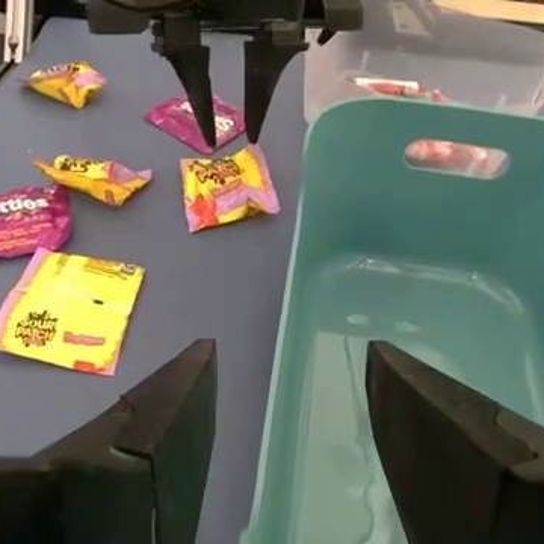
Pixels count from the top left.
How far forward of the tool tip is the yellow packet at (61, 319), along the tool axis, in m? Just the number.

0.175

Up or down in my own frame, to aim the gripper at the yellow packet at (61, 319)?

down

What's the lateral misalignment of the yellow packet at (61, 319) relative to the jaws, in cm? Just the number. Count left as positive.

+12.8

